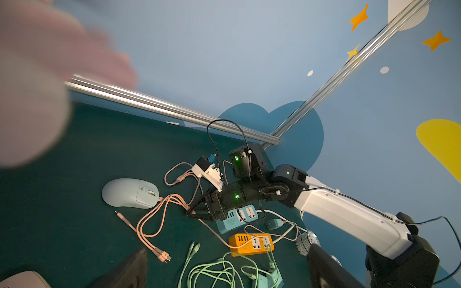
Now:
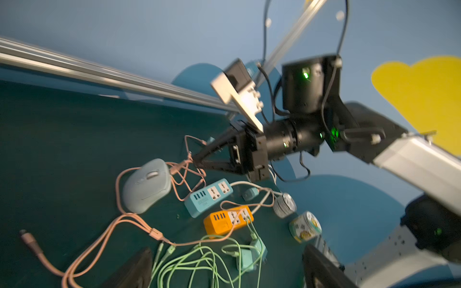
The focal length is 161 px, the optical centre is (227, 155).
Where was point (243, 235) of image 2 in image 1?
[262, 261]
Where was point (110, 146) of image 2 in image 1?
[169, 162]
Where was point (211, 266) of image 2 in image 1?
[230, 280]
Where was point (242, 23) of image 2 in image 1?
[285, 73]
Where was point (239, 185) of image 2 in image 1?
[265, 214]
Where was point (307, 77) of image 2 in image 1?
moved
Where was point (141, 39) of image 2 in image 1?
[203, 85]
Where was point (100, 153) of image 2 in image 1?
[162, 168]
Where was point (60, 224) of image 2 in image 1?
[134, 215]
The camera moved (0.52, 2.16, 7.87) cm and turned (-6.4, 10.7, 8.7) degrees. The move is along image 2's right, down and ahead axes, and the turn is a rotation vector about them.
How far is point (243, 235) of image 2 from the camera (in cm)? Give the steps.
Match in image 1: (262, 261)
Lens distortion: small, but non-square pixels can throw off triangulation
Depth ≈ 45.0 cm
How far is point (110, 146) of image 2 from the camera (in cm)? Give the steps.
Match in image 1: (169, 162)
Lens distortion: small
With the camera's turn undone = (169, 162) rotated by (6.4, -10.7, -8.7) degrees = (133, 156)
Disparity in x = 133 - 110 = 23 px
Pixels from centre = 133 - 227 = -94 px
Depth = (focal length × move right - pixels from centre × move ahead) / disparity = (161 × 0.52 - (-94) × 7.87) / 23 = (83.72 - (-739.78)) / 23 = 823.5 / 23 = 35.8 cm
